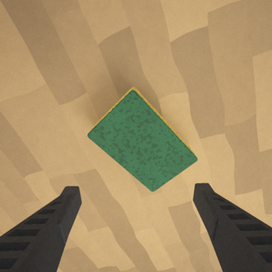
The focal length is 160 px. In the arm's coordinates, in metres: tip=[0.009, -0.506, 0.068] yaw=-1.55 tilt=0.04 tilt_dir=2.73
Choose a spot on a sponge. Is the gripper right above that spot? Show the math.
Sponge: at (142, 141)
Spot straight below the gripper: (137, 152)
Gap right in the image ≈ 0.005 m
Gap up in the image ≈ 0.012 m
Image right, in the arm's axes = (cos(yaw), sin(yaw)) = (cos(-1.55), sin(-1.55)) = (0.021, -1.000)
Image up, in the arm's axes = (-sin(yaw), cos(yaw)) = (1.000, 0.021)
Move = gap right * image right + gap up * image up = 0.005 * (0.021, -1.000) + 0.012 * (1.000, 0.021) = (0.012, -0.005) m
Goal = tip + move = (0.009, -0.506) + (0.012, -0.005) = (0.021, -0.511) m
Length of the move = sqrt(0.012^2 + (-0.005)^2) = 0.013 m
Lined up (within 0.02 m)? 0.013 < 0.02, so yes
